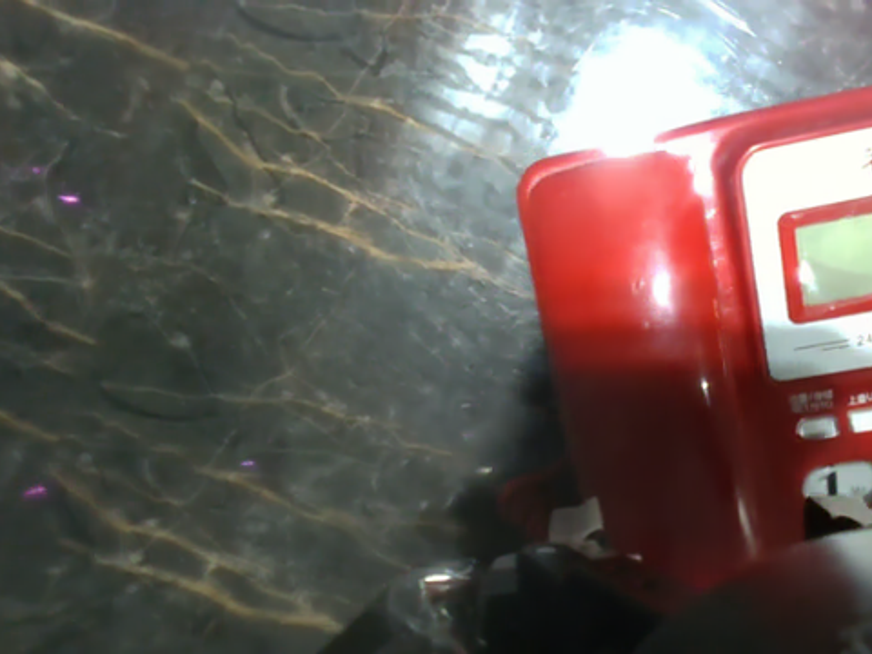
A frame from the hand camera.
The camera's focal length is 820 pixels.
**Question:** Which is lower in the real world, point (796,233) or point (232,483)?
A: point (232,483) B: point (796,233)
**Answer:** A

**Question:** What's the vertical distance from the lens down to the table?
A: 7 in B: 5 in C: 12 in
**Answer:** C

